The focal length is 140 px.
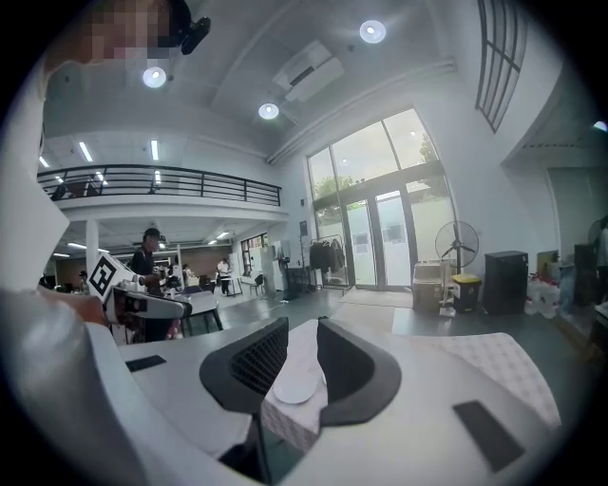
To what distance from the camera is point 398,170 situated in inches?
105.26

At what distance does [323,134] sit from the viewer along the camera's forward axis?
3664mm

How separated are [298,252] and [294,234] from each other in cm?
55.3

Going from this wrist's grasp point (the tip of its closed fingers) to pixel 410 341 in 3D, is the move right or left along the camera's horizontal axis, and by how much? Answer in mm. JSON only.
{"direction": "right", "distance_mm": 503}

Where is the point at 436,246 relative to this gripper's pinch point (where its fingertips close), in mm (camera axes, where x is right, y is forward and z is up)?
(2268, 1847, 28)

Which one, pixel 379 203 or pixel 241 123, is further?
pixel 241 123

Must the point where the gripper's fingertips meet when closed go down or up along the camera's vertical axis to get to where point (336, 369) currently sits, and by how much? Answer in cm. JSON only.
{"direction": "down", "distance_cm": 2.9}

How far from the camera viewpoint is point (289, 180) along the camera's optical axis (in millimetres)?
4479

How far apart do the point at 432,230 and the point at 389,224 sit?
95.4cm

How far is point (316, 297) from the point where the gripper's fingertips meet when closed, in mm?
3513

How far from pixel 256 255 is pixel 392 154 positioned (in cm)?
556.6

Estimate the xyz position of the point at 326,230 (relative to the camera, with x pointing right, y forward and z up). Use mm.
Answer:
(582, 4046, 423)

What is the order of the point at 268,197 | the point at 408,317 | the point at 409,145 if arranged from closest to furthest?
the point at 408,317 < the point at 409,145 < the point at 268,197

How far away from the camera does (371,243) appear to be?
3.255 m

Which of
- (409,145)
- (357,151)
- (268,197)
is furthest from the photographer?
(268,197)

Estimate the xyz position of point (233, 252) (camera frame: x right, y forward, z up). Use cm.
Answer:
(-315.9, 575.8, -35.3)

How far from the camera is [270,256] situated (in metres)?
4.514

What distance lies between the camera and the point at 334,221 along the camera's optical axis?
12.653ft

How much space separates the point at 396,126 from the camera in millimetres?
2531

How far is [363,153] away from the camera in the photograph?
317.8 cm

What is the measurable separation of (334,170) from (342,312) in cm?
363.3

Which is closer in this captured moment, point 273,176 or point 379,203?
point 379,203

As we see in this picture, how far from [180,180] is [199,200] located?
943mm

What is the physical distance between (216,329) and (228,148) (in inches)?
180.05

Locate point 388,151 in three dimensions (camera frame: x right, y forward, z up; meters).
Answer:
(1.976, 2.783, 2.259)

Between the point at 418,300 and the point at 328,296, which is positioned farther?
the point at 328,296

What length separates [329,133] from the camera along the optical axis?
3.553 metres
